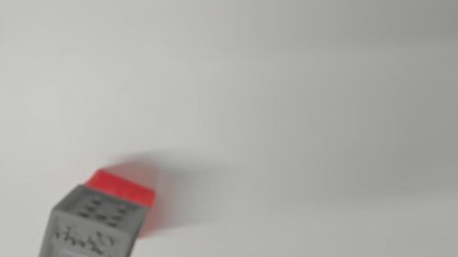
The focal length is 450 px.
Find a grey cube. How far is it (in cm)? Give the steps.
Location: (95, 226)
Endpoints: (47, 225), (129, 253)
Apparent span = sqrt((129 - 47)**2 + (253 - 225)**2) = 87 px
Real span ~ 5.8 cm
Depth = focal length * real span / apparent span = 450 * 5.8 / 87 = 30.0 cm
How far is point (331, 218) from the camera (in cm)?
43.1
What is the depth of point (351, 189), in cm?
42.2
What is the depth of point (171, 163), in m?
0.409
